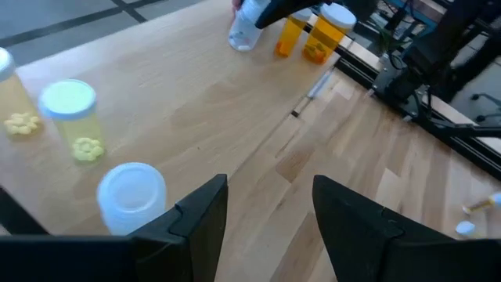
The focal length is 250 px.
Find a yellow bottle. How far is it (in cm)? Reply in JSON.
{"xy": [337, 20], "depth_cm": 30.5}
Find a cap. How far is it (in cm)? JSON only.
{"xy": [66, 100], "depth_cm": 13.9}
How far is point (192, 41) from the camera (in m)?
0.301
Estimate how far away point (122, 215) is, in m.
0.119
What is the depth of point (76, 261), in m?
0.034
